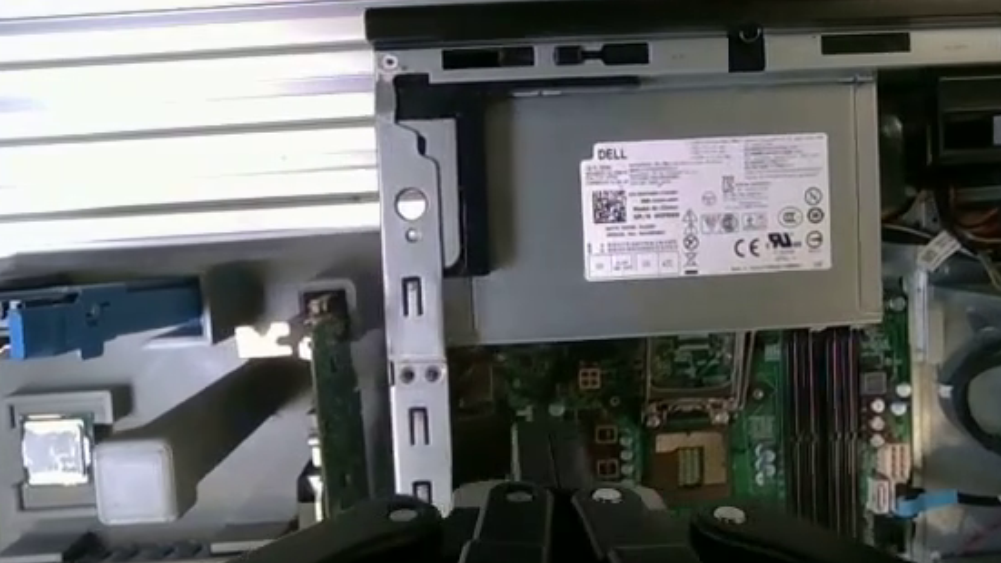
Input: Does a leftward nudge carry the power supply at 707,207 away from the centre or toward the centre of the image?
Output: Toward the centre
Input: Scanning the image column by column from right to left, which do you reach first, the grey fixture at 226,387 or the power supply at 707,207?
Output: The power supply
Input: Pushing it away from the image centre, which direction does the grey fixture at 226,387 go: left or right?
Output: Left
